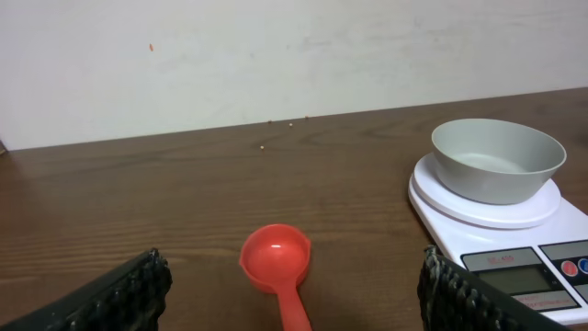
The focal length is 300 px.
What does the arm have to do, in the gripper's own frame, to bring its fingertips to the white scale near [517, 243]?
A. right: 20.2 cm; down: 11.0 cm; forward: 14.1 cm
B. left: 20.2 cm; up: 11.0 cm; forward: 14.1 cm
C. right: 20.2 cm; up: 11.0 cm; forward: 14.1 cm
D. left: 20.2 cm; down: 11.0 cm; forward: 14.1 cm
A.
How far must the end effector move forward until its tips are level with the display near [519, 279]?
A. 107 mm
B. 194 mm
A.
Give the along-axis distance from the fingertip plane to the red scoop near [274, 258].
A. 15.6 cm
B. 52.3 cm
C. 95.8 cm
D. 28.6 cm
A.
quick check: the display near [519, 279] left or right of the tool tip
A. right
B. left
A.
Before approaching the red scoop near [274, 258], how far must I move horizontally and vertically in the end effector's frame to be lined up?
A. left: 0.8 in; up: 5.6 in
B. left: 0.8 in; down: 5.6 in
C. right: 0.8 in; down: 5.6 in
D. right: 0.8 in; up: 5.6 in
B.
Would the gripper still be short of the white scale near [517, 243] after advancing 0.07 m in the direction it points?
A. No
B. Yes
B.
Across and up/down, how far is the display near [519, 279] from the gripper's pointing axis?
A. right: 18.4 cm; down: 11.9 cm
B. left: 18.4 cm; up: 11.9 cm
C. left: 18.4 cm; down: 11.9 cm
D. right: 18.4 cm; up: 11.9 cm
A.
